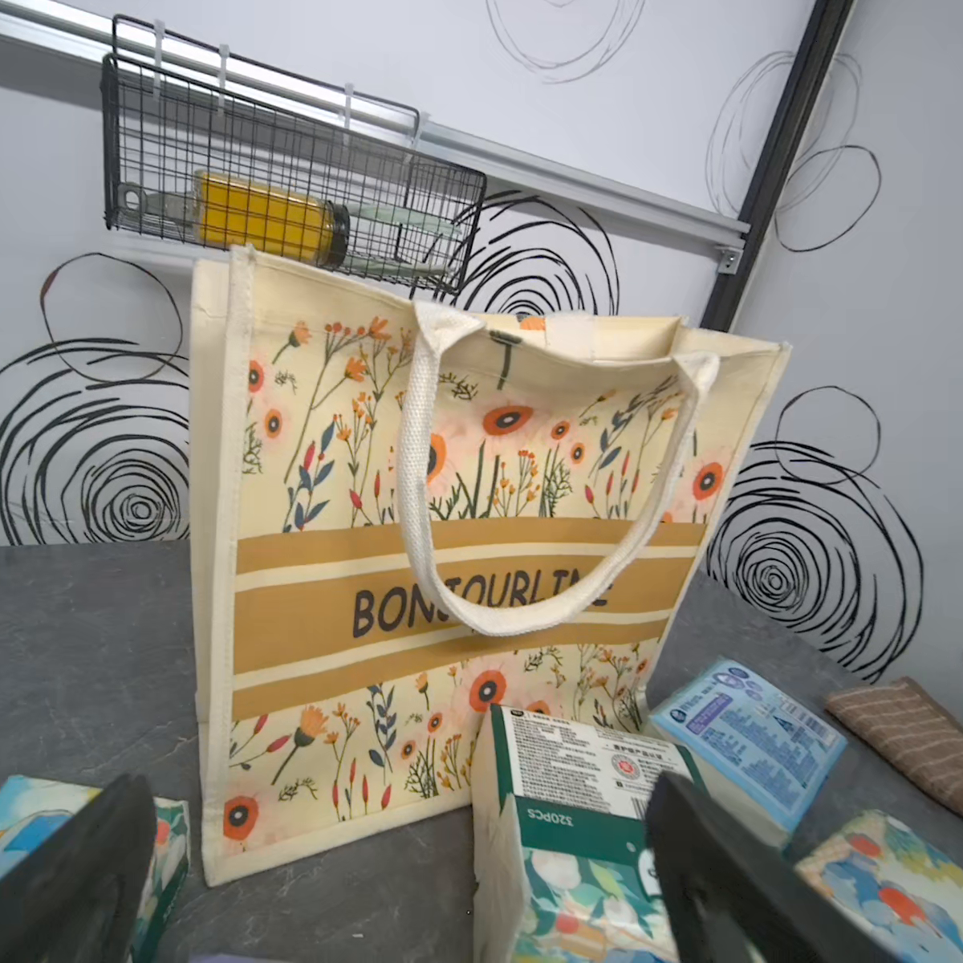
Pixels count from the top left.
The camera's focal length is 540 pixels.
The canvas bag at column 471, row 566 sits 26.0 cm from the gripper's fingertips.
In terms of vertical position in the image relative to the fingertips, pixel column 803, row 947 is further down.
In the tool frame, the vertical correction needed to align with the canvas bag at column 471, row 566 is 11.4 cm down.
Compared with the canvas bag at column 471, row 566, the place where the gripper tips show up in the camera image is lower.
